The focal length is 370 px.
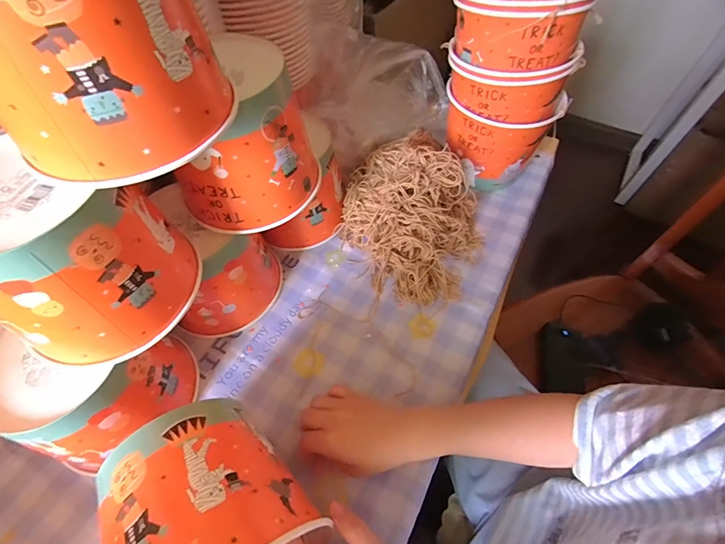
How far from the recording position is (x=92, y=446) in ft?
1.127

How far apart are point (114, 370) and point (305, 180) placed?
25.6 centimetres

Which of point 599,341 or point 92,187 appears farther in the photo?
point 599,341

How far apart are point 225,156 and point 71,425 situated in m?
0.265

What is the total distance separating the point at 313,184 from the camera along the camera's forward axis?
422 mm

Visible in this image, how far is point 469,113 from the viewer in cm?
52.3

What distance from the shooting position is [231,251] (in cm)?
41.1

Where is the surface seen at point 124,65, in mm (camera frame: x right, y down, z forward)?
(-135, -117, 205)

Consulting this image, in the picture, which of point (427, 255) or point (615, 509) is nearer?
point (615, 509)

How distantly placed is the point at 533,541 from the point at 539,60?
0.557 m

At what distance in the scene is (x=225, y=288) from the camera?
1.396 ft

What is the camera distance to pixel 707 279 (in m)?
0.841

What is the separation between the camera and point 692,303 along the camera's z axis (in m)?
0.880

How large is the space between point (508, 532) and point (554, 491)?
2.88 inches

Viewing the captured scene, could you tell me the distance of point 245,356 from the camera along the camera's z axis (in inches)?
18.41

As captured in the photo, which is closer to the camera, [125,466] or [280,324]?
[125,466]

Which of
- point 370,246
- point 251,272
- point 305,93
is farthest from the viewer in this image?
point 305,93

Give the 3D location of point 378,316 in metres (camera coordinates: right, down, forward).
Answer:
(0.022, 0.059, 0.499)

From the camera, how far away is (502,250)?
554 millimetres

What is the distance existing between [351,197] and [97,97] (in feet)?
1.178

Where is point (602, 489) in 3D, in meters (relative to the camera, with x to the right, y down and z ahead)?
(0.214, 0.194, 0.339)

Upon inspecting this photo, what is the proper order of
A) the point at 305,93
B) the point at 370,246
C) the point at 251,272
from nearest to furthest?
the point at 251,272, the point at 370,246, the point at 305,93

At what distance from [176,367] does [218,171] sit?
227 millimetres
